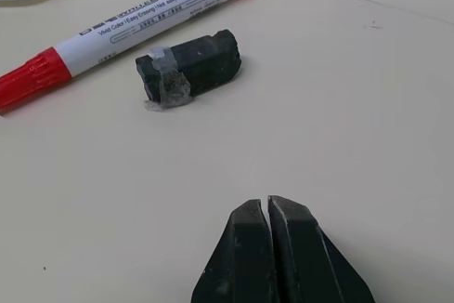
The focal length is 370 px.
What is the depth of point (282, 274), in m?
0.070
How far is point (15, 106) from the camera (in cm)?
14.8
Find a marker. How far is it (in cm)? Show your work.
Location: (54, 67)
Endpoints: (109, 19), (125, 50)
Size in pixels = √((125 - 109)² + (50 - 19)²) = 35 px
True size ≈ 1.4 cm
Depth = focal length × true size / size in pixels = 370 × 1.4 / 35 = 14.8 cm
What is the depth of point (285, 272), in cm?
6.9
